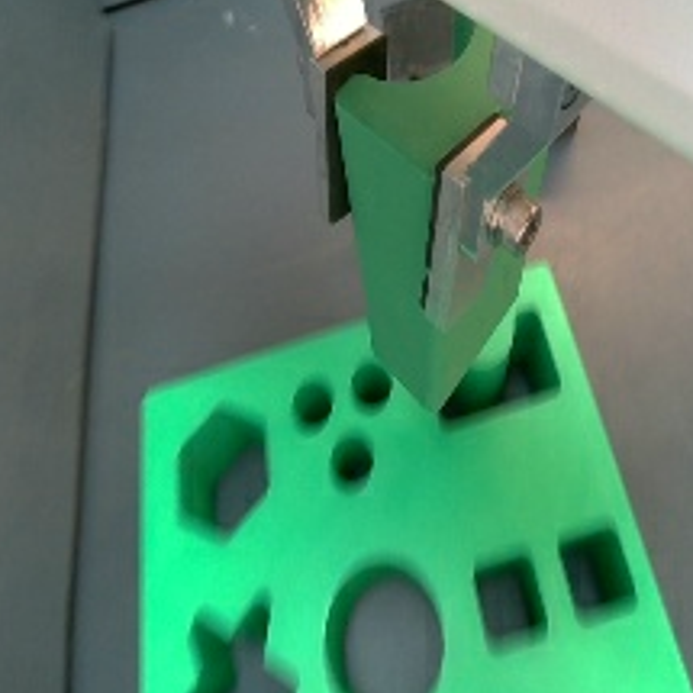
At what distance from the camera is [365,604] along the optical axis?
0.889ft

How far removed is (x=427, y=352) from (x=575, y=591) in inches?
5.90

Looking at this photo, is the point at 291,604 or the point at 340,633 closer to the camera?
the point at 291,604

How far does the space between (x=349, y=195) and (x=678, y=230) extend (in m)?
0.271

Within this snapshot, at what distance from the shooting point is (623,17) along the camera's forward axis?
0.194 feet

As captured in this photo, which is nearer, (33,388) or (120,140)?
(33,388)

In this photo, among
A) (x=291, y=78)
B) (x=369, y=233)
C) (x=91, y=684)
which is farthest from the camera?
(x=291, y=78)

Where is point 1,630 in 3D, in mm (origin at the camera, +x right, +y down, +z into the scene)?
(-181, 112, 269)

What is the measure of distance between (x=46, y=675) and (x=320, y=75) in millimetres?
283

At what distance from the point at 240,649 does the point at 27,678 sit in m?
0.111

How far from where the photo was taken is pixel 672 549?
25.6cm

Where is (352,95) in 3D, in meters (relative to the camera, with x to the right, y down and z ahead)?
(0.002, -0.049, 0.130)

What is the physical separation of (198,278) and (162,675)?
0.660 feet

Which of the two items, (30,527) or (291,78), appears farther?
(291,78)

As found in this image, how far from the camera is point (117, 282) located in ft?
1.235

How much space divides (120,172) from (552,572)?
1.256 ft

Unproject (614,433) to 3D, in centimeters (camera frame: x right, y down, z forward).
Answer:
(15.2, 3.7, 28.1)

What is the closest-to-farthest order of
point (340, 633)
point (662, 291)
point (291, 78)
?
1. point (340, 633)
2. point (662, 291)
3. point (291, 78)

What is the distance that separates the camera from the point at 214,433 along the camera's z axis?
28.3 centimetres

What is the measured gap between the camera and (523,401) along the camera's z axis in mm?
292

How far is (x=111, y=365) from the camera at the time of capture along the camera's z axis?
352 mm

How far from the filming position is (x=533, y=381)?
290 mm

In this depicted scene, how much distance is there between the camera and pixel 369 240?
15.8 centimetres
